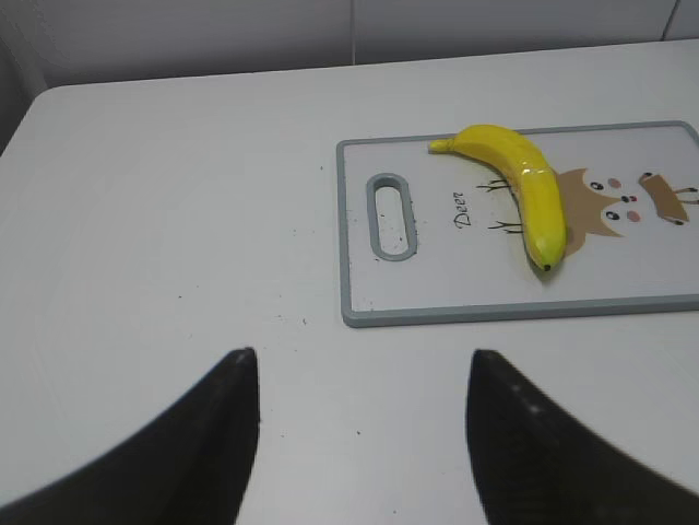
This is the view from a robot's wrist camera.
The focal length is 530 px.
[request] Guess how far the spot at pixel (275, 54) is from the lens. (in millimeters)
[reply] about 681 mm
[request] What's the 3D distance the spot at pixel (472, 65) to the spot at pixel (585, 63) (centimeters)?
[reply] about 13.3 cm
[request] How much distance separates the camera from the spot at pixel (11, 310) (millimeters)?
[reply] about 433 mm
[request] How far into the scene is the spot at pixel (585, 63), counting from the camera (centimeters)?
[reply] about 64.2 cm
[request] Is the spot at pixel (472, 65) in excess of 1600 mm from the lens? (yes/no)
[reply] no
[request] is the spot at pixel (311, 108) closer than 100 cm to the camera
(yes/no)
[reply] yes
